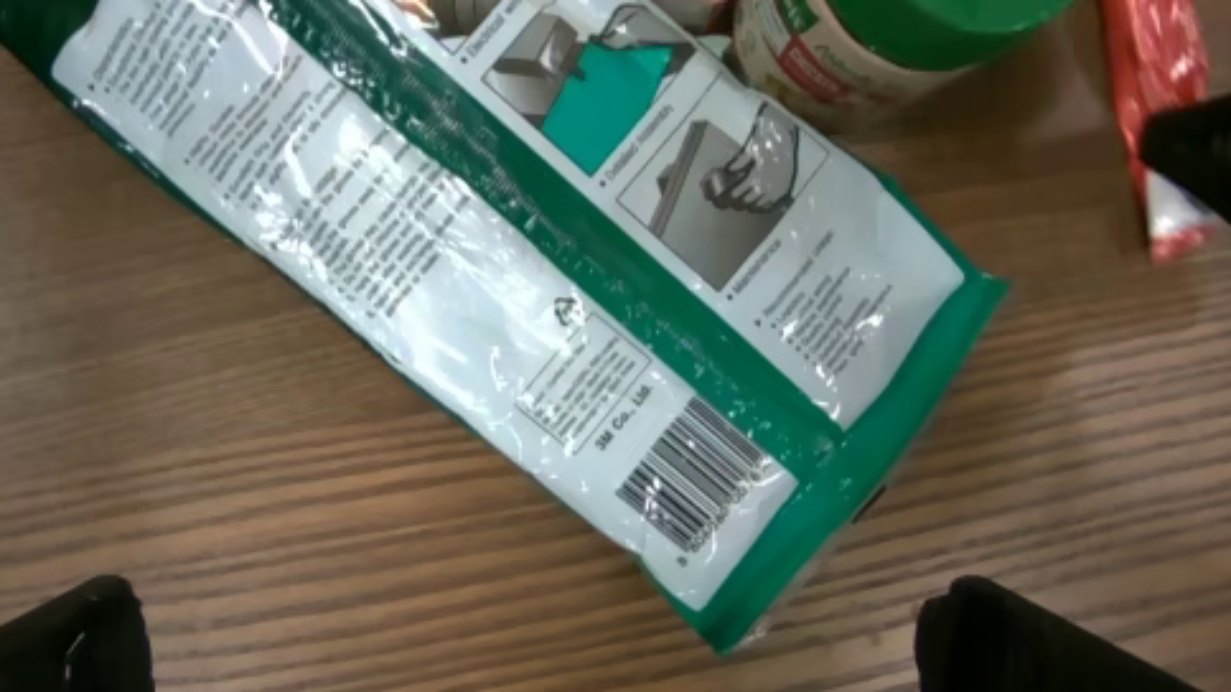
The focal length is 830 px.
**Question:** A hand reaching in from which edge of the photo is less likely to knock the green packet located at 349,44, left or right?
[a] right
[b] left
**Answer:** a

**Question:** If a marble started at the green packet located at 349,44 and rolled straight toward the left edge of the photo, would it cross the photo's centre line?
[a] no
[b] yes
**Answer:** a

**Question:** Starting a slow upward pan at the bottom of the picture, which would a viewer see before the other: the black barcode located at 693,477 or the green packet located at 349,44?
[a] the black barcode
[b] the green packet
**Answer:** a

